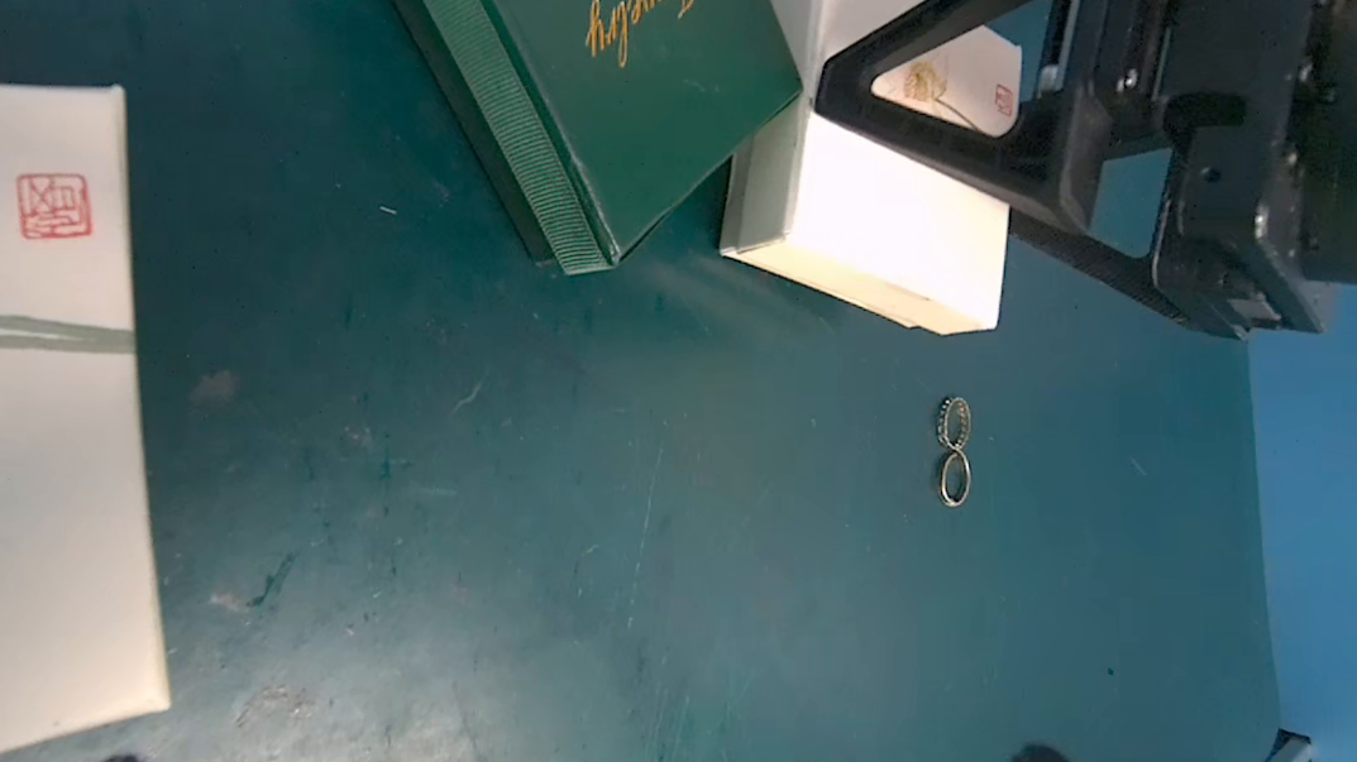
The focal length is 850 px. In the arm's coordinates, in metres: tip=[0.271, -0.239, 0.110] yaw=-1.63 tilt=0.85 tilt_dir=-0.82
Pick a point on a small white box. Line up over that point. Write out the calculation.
Small white box: at (850, 219)
Going straight down, the gripper lands at: (282, 583)
Error right in the picture ≈ 0.140 m
Error up in the picture ≈ 0.077 m
Picture right, in the arm's axes = (cos(yaw), sin(yaw)) = (cos(-1.63), sin(-1.63)) = (-0.059, -0.998)
Picture up, in the arm's axes = (-sin(yaw), cos(yaw)) = (0.998, -0.059)
Move = error right * picture right + error up * picture up = 0.140 * (-0.059, -0.998) + 0.077 * (0.998, -0.059) = (0.069, -0.144) m
New position = tip + move = (0.271, -0.239) + (0.069, -0.144) = (0.340, -0.383) m
Distance to move = sqrt(0.069^2 + (-0.144)^2) = 0.160 m
Lined up already (within 0.02 m)? 0.160 >= 0.02, so no
